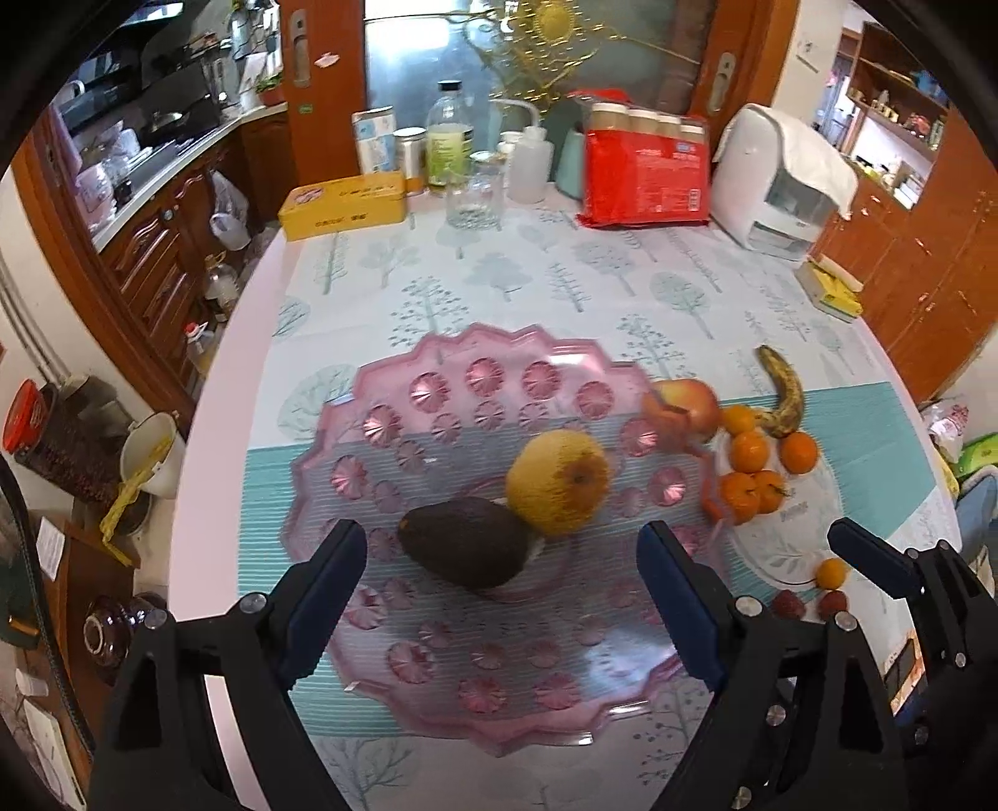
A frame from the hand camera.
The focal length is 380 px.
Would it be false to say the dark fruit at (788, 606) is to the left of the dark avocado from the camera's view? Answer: yes
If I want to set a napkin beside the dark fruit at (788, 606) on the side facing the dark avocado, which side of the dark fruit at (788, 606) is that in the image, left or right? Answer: left
